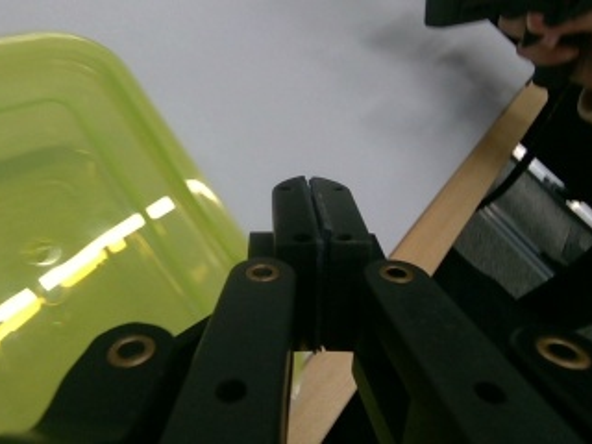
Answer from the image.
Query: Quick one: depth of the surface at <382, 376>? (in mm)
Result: It's roughly 76 millimetres from the lens.
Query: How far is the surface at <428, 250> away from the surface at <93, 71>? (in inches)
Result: Around 8.5 inches, point to point.
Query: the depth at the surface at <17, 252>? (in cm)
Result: About 14.9 centimetres from the camera.
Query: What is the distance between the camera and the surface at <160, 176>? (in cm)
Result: About 19.0 centimetres.
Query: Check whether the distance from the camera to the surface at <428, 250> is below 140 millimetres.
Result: no
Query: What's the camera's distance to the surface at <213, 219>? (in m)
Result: It's about 0.191 metres away.
